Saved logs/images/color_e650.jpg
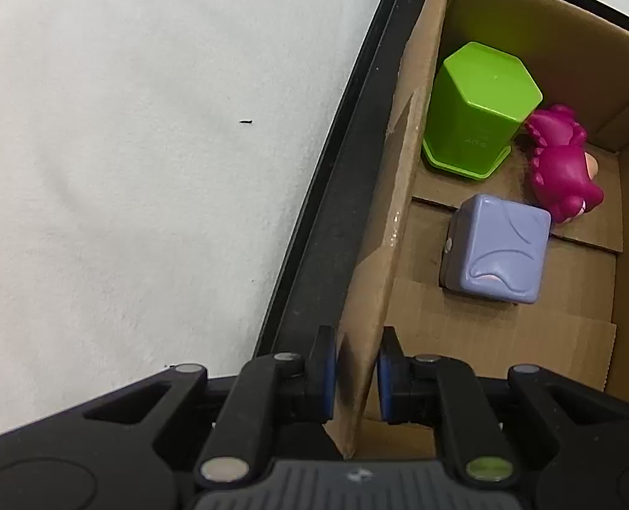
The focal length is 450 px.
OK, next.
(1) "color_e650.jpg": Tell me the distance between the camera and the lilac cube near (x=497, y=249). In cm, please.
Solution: 18.3 cm
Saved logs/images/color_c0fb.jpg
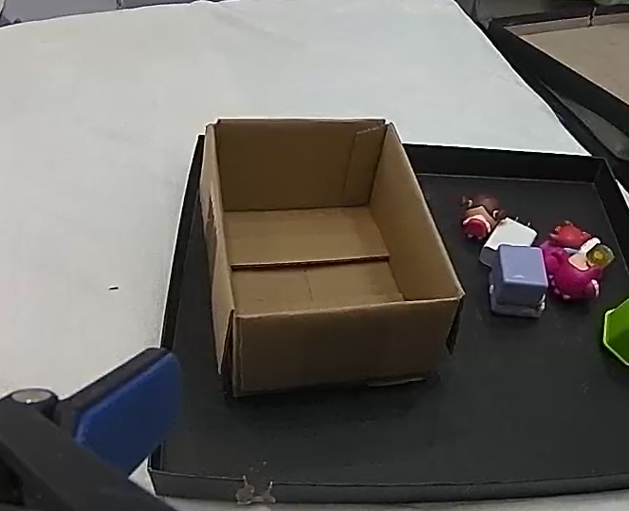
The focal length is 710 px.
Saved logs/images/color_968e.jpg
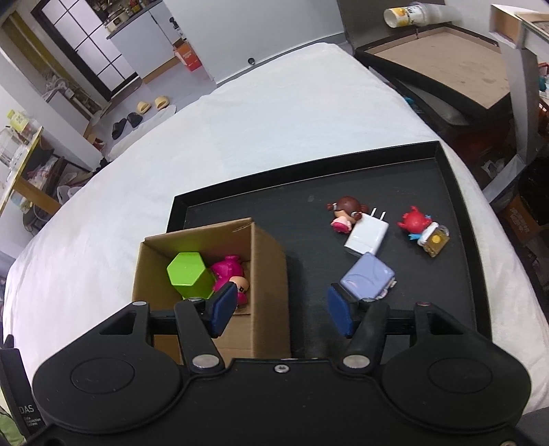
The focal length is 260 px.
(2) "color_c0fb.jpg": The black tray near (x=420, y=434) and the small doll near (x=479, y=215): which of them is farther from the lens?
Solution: the small doll
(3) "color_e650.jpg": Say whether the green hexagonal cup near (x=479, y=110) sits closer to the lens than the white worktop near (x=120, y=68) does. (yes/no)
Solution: yes
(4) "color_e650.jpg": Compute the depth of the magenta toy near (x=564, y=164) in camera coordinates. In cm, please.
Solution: 19.9 cm
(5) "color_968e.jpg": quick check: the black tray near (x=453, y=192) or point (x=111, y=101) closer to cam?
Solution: the black tray near (x=453, y=192)
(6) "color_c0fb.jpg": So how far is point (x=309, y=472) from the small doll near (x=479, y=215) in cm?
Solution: 28.4 cm
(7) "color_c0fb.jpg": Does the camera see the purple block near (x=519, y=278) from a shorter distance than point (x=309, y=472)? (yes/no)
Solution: no
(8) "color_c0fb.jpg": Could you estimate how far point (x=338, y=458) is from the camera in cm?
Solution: 47.7 cm
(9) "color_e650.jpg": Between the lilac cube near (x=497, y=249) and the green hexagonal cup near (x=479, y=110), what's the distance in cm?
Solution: 6.2 cm
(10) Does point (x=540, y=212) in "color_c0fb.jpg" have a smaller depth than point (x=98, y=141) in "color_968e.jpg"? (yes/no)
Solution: yes
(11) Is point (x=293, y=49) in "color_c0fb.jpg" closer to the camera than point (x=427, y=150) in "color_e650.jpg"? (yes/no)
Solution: no
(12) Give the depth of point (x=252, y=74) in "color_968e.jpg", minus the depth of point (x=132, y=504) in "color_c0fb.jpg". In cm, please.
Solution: 48.6 cm
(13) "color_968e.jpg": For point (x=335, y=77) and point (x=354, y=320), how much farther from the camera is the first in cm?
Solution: 36.2 cm
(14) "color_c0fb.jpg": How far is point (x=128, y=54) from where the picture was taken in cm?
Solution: 81.9 cm
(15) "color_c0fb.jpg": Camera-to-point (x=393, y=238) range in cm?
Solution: 58.2 cm
